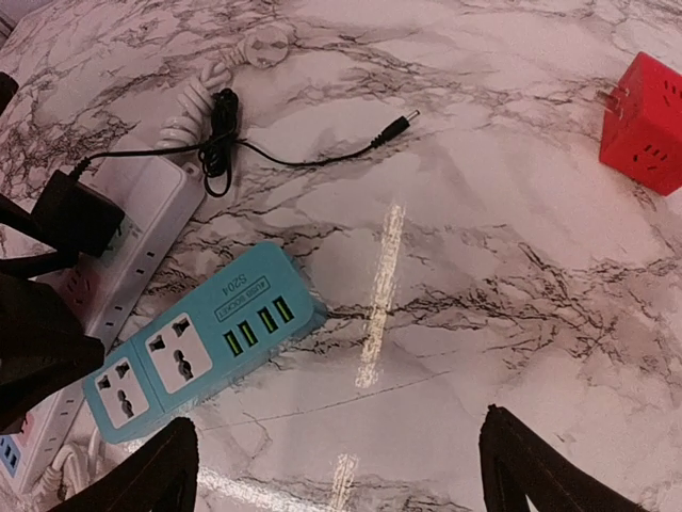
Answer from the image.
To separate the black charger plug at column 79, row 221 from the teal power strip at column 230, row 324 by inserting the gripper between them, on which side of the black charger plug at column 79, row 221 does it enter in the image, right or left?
right
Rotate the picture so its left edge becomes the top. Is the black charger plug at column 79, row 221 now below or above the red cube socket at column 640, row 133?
above
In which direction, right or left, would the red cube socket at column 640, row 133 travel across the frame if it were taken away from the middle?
right
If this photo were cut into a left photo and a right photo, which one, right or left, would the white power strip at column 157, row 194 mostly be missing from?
right
